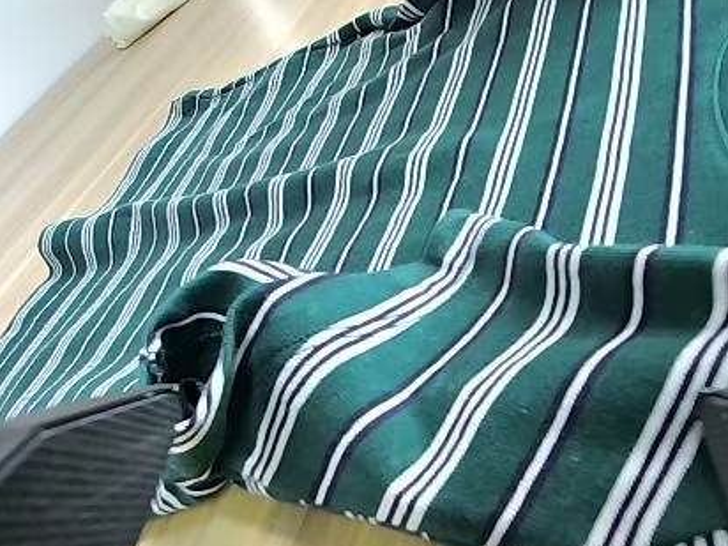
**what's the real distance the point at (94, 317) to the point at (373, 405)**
approx. 207 mm

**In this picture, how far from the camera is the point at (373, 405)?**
approx. 131 mm

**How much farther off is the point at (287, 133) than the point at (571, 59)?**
approx. 105 mm

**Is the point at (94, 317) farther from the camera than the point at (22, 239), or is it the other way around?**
the point at (22, 239)

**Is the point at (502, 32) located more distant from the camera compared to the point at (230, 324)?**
yep

